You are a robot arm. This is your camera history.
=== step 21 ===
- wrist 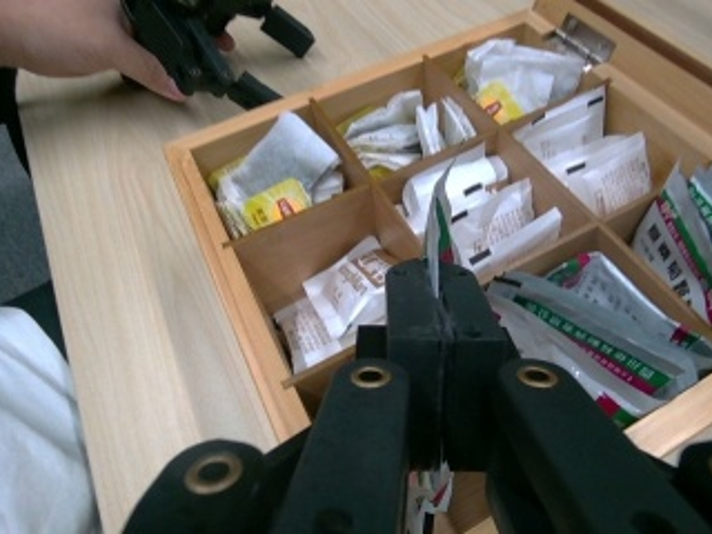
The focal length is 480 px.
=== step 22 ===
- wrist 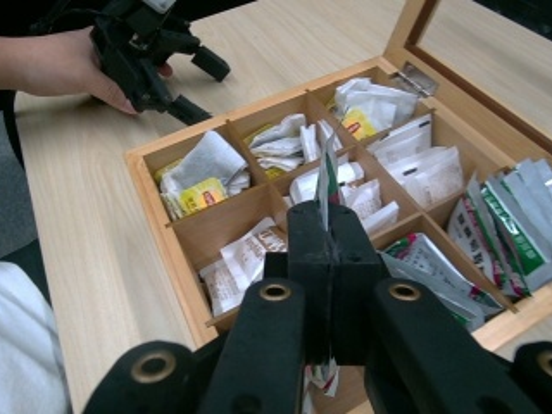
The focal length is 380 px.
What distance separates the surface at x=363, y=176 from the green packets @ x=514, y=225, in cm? That's roughly 9.8 centimeters.
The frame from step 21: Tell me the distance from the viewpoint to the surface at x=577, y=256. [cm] That's 18.7 centimeters.
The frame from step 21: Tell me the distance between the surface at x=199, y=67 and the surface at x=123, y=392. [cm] About 20.9 centimeters apart.
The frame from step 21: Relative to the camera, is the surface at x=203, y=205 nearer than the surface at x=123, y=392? yes
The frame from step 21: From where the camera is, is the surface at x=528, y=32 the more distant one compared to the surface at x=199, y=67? no
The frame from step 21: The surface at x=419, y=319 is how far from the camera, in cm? Maybe 8.6 centimeters.
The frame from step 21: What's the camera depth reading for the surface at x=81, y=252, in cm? Depth: 31.4 centimeters.
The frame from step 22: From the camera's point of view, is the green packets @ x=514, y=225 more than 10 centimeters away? yes
